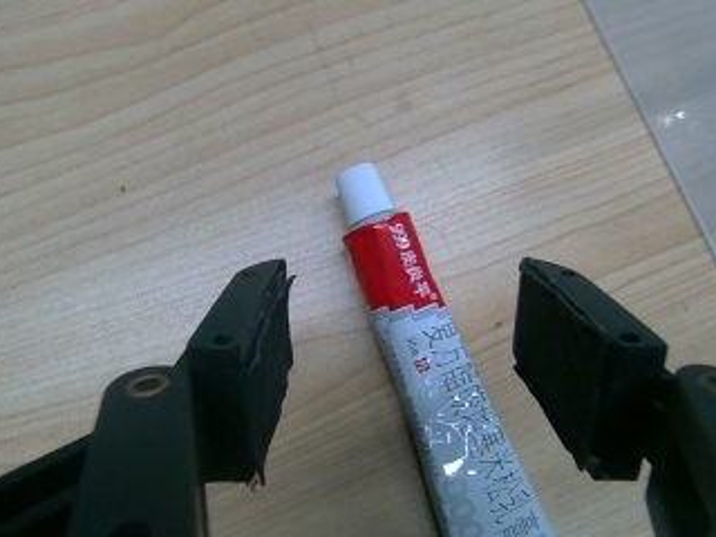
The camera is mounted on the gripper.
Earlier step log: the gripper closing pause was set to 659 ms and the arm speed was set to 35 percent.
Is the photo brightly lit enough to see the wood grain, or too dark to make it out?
Bright enough to see it
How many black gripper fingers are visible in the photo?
Two
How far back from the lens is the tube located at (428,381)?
5.4 inches
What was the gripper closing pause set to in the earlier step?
659 ms
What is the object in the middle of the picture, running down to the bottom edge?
A tube of cream or ointment
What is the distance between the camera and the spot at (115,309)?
5.9 inches
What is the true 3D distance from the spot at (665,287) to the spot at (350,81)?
5.1 inches
